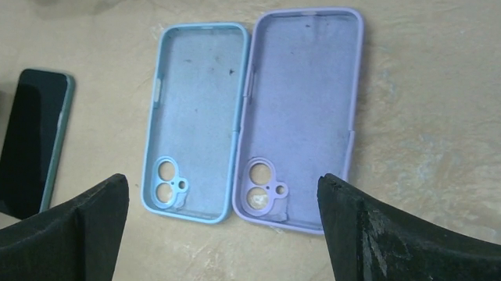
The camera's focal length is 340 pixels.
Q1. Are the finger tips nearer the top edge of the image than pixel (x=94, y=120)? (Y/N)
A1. N

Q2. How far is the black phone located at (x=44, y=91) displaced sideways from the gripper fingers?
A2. left 17.5 cm

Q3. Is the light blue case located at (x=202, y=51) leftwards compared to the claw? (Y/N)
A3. Y

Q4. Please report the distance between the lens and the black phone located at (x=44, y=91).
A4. about 32.6 cm

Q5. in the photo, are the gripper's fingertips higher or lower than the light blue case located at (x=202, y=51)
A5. lower

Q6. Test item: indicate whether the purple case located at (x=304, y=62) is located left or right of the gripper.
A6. right

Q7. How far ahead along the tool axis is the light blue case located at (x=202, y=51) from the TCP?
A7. about 14.6 cm

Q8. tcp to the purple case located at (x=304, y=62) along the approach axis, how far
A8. about 11.3 cm

